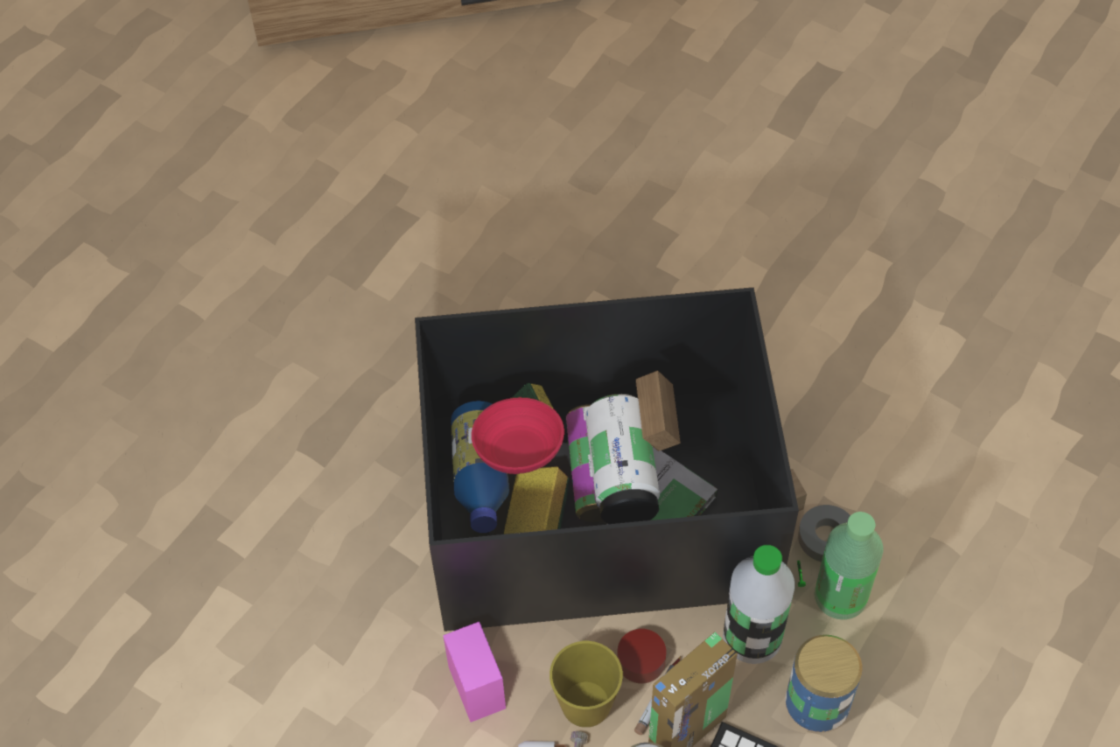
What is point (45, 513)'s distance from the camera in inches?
81.67

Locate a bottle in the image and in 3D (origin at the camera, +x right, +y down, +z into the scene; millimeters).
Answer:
[474, 472], at (-98, 115, 1935)

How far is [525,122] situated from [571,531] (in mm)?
812

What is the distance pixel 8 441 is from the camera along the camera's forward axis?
2132mm

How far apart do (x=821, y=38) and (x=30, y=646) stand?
1402mm

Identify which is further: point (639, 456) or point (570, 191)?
point (570, 191)

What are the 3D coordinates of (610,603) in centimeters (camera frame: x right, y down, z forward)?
(5.9, 26.8, 196.0)

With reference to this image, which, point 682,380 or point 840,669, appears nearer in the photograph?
point 840,669

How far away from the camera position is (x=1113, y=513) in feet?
6.732

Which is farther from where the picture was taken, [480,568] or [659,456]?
[659,456]

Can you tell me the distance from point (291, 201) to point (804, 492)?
2.726ft

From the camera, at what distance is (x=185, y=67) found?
2481 millimetres

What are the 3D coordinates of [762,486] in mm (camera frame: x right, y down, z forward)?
(243, 136, 2015)

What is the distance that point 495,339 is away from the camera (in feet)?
6.577

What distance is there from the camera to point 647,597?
1958mm

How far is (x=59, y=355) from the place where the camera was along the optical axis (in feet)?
7.228

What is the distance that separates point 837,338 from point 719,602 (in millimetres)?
420

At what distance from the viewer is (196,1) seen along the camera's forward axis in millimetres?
2556
